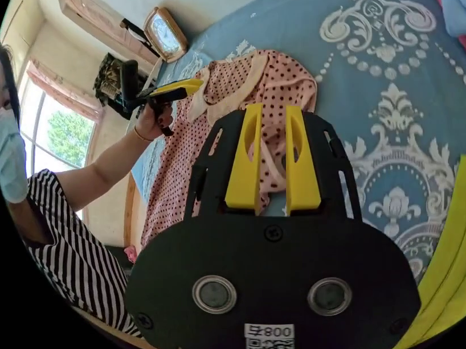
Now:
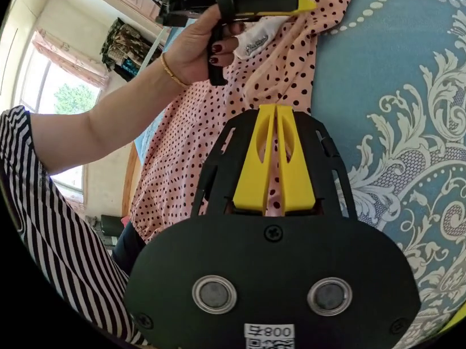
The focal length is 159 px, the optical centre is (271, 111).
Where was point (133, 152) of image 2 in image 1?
[131, 184]
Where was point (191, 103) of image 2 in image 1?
[181, 159]
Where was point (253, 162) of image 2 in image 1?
moved
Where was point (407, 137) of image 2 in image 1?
hidden
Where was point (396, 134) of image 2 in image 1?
hidden
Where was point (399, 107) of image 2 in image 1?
hidden
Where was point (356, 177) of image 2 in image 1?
hidden
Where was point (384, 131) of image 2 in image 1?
hidden
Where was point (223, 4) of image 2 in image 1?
moved
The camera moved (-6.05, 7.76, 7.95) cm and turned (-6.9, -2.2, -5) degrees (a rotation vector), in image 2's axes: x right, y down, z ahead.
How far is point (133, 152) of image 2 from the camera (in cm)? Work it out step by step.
In image 1: (131, 184)
Lens distortion: too large to triangulate
Depth by eye ≈ 216.4 cm
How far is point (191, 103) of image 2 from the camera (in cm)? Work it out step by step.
In image 1: (181, 159)
Lens distortion: too large to triangulate
Depth by eye ≈ 31.6 cm
